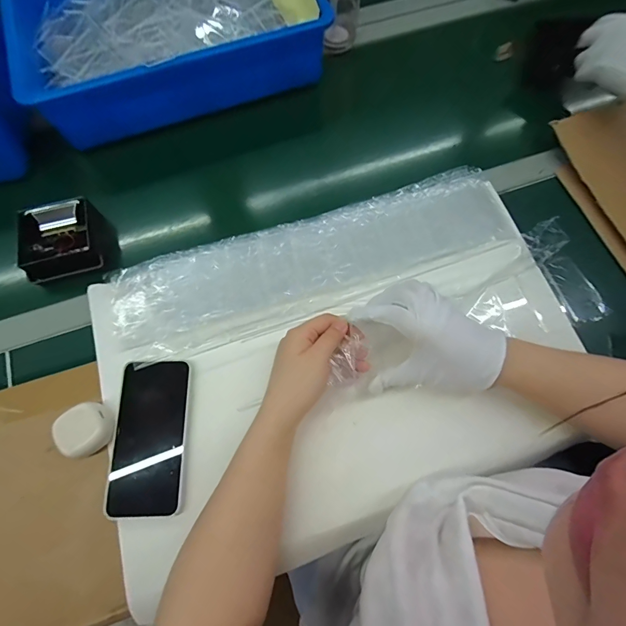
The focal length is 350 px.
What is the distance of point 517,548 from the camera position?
24.6 cm

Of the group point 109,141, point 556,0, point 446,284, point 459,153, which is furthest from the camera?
point 459,153

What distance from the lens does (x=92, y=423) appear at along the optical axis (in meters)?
0.355

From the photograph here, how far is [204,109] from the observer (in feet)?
1.807

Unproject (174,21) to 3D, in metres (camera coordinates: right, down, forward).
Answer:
(-0.191, -0.403, 0.483)

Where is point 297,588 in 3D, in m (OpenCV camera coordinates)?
(-0.024, 0.415, 0.526)

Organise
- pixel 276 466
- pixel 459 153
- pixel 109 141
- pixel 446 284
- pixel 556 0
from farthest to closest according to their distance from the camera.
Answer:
pixel 459 153 > pixel 556 0 > pixel 109 141 > pixel 446 284 > pixel 276 466

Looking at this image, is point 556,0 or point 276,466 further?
point 556,0

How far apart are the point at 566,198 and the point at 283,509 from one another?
1.743 ft

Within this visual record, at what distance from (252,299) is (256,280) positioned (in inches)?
0.95

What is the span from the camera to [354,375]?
370 mm

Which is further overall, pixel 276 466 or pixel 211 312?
pixel 211 312

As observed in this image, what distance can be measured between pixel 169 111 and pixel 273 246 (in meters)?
0.302

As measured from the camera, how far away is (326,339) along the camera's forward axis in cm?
35.5

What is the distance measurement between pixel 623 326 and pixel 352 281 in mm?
338

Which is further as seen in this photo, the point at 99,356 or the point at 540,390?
the point at 99,356

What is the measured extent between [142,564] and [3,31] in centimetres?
68.5

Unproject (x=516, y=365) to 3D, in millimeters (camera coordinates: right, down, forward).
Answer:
(208, 53, 355)

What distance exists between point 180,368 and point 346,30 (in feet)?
1.961

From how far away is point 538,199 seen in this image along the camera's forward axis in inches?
18.89

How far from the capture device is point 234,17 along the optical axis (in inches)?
19.31

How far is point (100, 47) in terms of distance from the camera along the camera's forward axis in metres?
0.488

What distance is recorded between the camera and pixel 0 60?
0.465 metres
